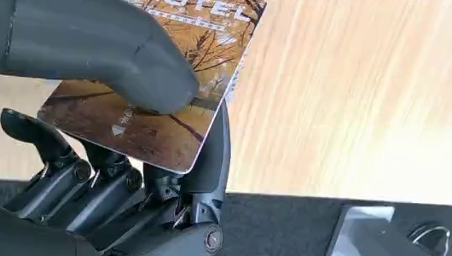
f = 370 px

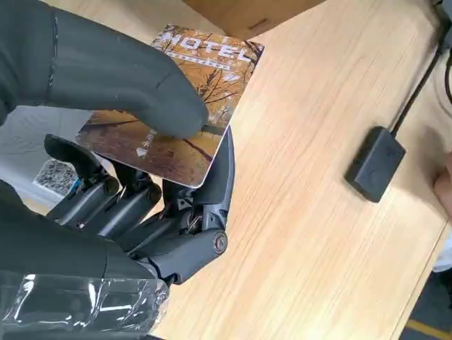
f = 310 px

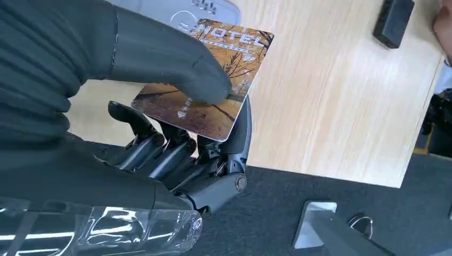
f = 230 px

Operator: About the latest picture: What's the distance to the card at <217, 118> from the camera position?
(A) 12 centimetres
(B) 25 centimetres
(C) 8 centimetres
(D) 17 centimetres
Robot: A
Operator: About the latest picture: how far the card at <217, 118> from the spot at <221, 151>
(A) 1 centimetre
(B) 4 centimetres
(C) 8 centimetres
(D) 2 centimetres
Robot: D
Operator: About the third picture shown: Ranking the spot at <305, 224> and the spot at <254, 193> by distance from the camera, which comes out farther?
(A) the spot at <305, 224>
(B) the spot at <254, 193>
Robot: A
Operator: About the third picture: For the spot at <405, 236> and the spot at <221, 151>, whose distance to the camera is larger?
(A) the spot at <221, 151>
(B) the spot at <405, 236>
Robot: B
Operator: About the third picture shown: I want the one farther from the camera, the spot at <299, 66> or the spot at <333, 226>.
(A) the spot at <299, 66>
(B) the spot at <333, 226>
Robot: B
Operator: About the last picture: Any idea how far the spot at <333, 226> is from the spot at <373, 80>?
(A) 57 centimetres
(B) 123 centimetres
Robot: B
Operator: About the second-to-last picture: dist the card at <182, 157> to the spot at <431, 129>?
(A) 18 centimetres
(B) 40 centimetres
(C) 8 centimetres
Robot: B
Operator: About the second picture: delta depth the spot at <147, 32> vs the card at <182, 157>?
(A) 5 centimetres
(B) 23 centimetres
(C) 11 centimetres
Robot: C
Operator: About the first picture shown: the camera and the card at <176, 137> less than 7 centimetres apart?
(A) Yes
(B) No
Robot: B
